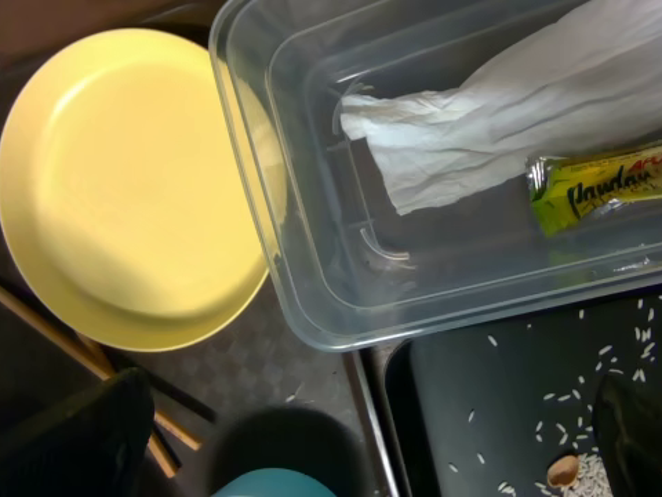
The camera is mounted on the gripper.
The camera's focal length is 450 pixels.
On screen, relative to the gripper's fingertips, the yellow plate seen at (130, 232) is higher.
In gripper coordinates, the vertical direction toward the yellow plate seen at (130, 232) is down.
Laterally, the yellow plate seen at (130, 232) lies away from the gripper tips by 0.151 meters left.
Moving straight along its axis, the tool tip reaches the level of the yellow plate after 0.186 meters.
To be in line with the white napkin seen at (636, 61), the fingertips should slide 0.125 meters right.
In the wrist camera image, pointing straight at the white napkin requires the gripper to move up.
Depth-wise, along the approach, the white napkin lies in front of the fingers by 0.155 meters.
